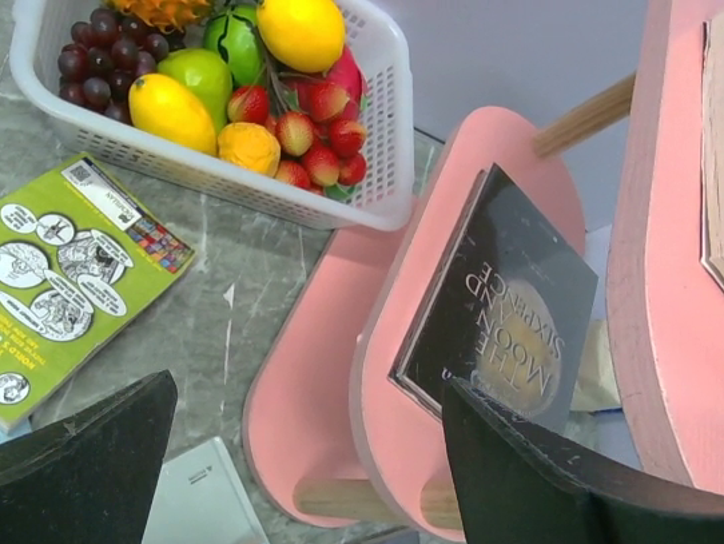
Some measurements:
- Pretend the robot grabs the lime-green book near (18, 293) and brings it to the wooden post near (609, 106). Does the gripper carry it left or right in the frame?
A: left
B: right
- B
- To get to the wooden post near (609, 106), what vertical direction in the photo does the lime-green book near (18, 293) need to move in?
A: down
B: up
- B
